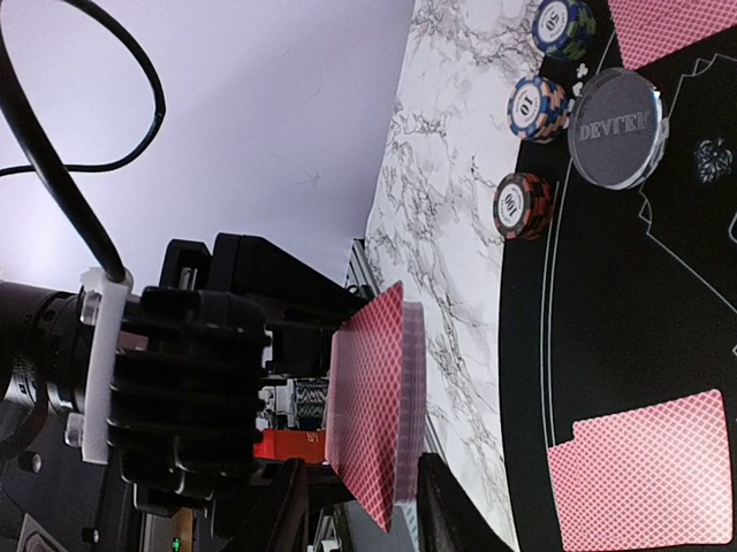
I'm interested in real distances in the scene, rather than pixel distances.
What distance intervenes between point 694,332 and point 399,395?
123 millimetres

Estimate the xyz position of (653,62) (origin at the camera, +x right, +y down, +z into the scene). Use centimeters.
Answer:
(13.6, -9.7, 13.0)

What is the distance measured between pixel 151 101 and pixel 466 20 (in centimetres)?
44.5

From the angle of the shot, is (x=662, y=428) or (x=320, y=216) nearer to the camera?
(x=662, y=428)

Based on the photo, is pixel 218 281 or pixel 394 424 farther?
pixel 218 281

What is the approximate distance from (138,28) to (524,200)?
0.544 m

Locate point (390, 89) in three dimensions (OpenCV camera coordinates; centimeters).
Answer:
(4.7, -27.1, 54.0)

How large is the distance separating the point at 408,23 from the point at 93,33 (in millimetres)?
455

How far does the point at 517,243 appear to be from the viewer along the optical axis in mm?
242

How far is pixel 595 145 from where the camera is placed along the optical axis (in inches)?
6.48

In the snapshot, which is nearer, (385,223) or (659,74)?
(659,74)

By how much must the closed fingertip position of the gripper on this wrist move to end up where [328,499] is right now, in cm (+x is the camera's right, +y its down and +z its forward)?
(-1.2, 3.0, 3.3)

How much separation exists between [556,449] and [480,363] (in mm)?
100

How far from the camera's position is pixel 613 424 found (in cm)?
15.2

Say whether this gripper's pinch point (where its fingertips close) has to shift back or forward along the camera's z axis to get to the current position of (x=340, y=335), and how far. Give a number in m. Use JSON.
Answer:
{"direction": "forward", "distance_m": 0.072}

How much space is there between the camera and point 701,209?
0.115m

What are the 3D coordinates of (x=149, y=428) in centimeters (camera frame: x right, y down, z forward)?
(-3.1, 2.3, 5.0)

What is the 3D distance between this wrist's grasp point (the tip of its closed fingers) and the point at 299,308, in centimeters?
7.0

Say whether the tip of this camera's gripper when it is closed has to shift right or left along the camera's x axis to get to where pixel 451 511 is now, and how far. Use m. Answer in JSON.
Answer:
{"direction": "right", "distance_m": 0.017}

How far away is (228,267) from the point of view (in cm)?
13.3

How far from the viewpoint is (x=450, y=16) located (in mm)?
340

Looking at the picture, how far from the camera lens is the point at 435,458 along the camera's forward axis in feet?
0.288

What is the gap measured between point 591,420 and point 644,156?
12.8cm

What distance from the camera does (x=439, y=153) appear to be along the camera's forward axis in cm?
36.9

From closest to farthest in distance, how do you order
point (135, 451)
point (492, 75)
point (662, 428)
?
point (135, 451) < point (662, 428) < point (492, 75)

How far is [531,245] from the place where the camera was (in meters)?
0.228

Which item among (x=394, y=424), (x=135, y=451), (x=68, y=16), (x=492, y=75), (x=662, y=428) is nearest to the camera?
(x=135, y=451)
